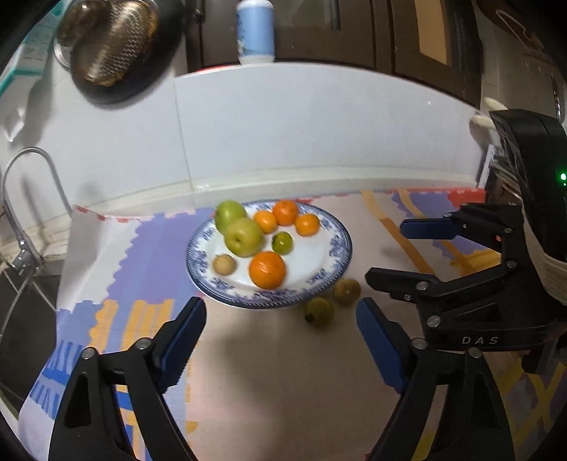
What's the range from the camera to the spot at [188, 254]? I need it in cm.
Roughly 26.9 centimetres from the viewpoint.

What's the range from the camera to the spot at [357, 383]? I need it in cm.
Roughly 14.8 centimetres from the viewpoint.

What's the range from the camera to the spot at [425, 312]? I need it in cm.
Roughly 8.8 centimetres from the viewpoint.

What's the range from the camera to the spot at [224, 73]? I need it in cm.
Roughly 24.9 centimetres from the viewpoint.

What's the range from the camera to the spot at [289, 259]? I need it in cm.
Roughly 27.2 centimetres from the viewpoint.

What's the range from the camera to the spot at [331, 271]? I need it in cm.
Roughly 24.0 centimetres from the viewpoint.

